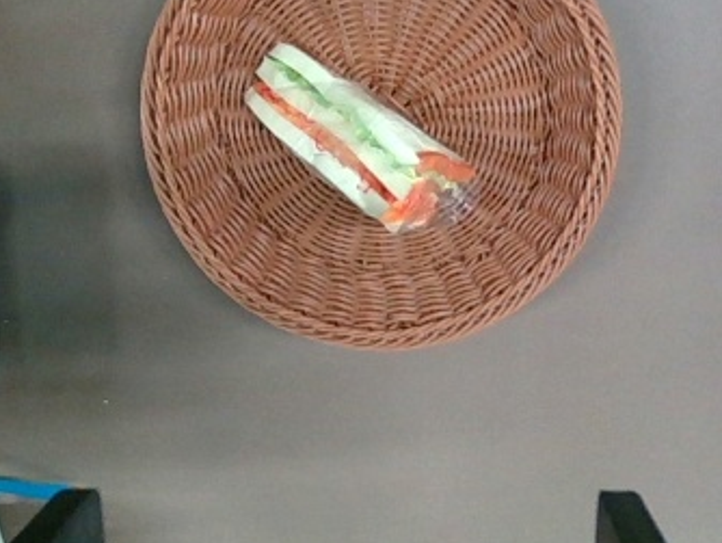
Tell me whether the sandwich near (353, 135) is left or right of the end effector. The answer is left.
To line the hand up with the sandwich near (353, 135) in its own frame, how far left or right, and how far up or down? Move 23 millimeters to the left and 57 millimeters up.
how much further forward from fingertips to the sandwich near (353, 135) The sandwich near (353, 135) is 320 millimeters ahead.
